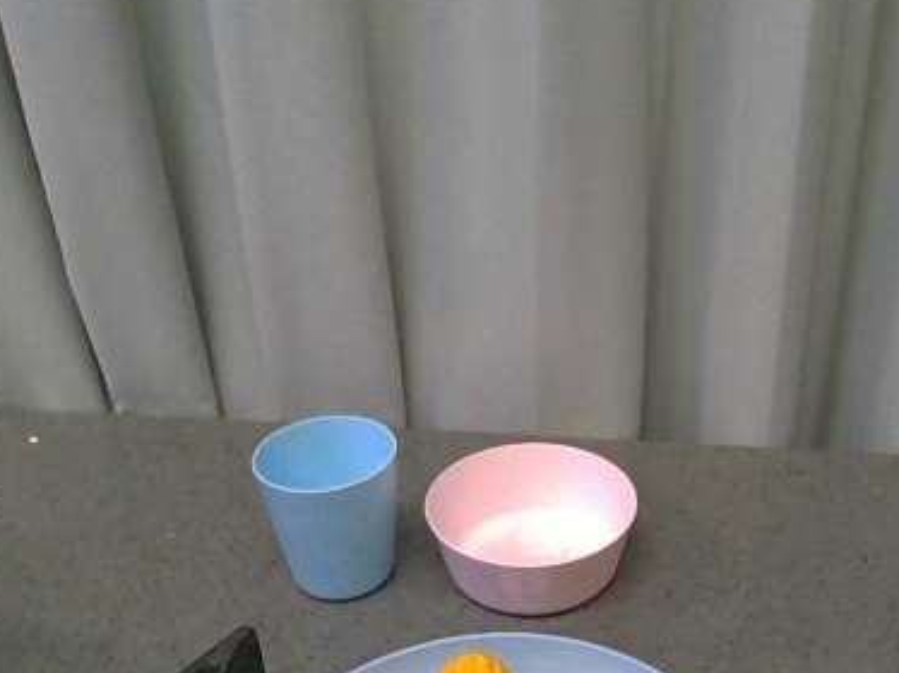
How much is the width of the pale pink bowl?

4.4 in

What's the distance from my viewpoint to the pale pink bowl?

23.1 in

